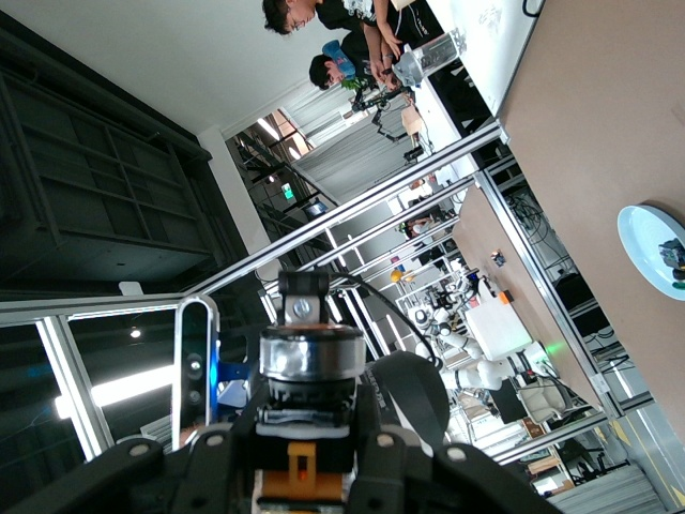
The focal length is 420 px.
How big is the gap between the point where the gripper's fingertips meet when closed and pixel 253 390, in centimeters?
11.4

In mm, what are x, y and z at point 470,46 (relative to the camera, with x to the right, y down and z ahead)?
(338, -573, 1111)

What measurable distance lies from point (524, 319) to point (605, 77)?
2129mm

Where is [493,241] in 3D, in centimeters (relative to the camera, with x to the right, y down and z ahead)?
(80.3, -9.3, 223.5)

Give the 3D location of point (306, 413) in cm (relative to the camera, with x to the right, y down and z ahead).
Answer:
(-1.2, 4.7, 12.6)

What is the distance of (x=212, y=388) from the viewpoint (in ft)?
0.820

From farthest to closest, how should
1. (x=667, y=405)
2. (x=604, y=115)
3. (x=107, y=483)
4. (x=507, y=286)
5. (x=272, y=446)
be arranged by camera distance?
(x=507, y=286) → (x=667, y=405) → (x=604, y=115) → (x=272, y=446) → (x=107, y=483)

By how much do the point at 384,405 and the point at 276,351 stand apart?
0.161 m

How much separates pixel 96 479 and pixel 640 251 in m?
0.934

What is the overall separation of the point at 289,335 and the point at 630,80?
69.5 cm

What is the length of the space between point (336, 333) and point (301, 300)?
2.8 centimetres

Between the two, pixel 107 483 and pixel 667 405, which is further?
pixel 667 405

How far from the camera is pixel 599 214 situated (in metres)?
0.901

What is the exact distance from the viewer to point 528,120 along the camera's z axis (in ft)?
3.321

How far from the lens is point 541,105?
90.7 cm

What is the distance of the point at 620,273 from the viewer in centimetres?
94.8

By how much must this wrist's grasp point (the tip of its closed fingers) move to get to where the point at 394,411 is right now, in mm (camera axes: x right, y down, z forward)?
(43, 40, 107)

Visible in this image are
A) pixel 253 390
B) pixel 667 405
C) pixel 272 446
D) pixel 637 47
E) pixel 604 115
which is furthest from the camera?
pixel 667 405

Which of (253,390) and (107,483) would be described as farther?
(253,390)

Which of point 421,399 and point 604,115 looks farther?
point 604,115

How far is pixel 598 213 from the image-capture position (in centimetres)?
90.3

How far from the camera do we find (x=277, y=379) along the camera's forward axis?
133 millimetres

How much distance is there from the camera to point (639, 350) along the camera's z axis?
1063 millimetres

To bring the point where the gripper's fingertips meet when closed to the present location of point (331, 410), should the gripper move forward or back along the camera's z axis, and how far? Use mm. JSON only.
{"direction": "back", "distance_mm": 36}

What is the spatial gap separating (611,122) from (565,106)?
139 millimetres

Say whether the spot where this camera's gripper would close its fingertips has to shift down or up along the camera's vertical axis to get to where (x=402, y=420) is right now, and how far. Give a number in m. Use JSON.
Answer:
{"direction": "down", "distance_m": 0.047}

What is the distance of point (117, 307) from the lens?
3.990ft
